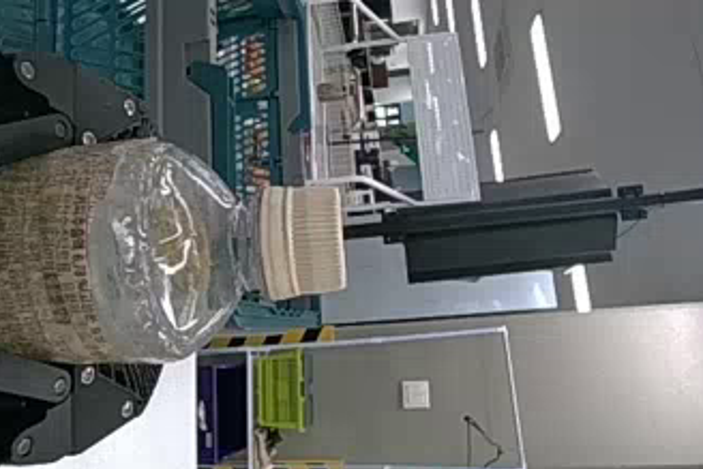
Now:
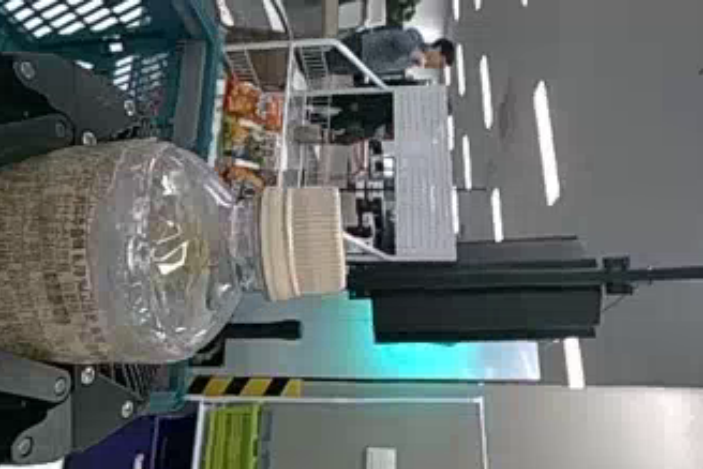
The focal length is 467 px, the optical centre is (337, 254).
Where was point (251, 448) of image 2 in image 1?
[299, 389]
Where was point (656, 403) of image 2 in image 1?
[662, 320]
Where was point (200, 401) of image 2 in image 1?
[247, 351]
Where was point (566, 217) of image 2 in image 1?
[569, 152]
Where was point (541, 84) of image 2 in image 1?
[537, 17]
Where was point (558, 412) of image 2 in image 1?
[571, 335]
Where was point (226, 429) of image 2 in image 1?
[273, 374]
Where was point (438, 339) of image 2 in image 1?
[467, 275]
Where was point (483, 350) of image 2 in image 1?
[501, 283]
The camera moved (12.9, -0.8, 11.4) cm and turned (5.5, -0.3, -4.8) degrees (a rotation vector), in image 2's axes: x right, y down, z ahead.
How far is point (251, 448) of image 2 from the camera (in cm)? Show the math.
In image 1: (299, 389)
Lens distortion: small
With the camera's turn undone = (299, 389) rotated by (-5.5, 0.3, 4.8) degrees = (287, 435)
Disparity in x = 287 - 251 = 36 px
Pixels from centre = 287 - 337 = -50 px
Depth = (focal length * move right - pixels from centre * move ahead) / disparity = (467 * 12.9 - (-50) * 11.4) / 36 = (6024.3 - (-570)) / 36 = 6594.3 / 36 = 183.2 cm
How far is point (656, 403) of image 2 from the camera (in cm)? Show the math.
In image 1: (662, 320)
Lens distortion: small
With the camera's turn undone = (662, 320) rotated by (-5.5, 0.3, 4.8) degrees = (664, 395)
Disparity in x = 664 - 656 = 8 px, too small to triangulate
Depth by eye ≈ 192.2 cm
